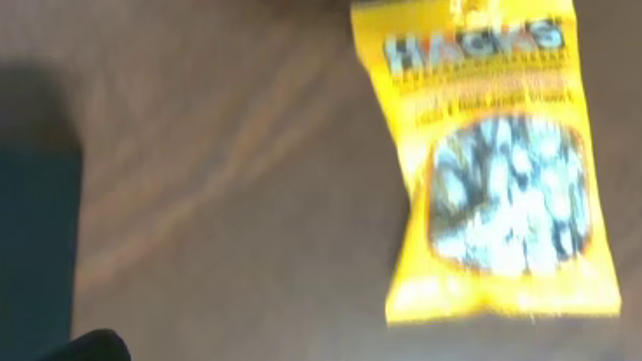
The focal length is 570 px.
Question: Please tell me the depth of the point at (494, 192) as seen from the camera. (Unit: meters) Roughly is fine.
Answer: 0.26

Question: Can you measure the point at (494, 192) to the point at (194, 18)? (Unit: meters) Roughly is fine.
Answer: 0.19

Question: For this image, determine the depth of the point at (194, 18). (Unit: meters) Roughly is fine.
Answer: 0.33

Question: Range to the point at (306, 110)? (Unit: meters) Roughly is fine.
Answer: 0.31

